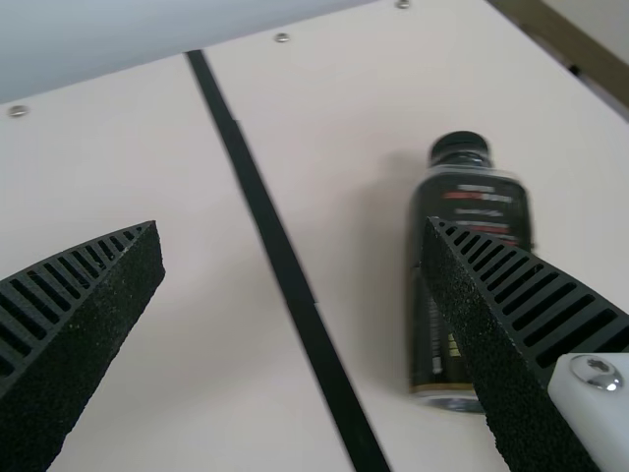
| more remote of the spot at pixel column 475, row 188 and the spot at pixel column 111, row 93 | spot at pixel column 111, row 93 |
| the coffee bottle at column 477, row 202 depth value (cm) | 22.0 |
| measured depth of the spot at pixel column 226, row 244 (cm) | 28.3 |
| the spot at pixel column 215, row 340 depth value (cm) | 24.9 |
| the spot at pixel column 469, row 145 camera distance (cm) | 25.9 |
| the spot at pixel column 549, row 399 compared to the spot at pixel column 314, row 212, nearer | spot at pixel column 549, row 399 |
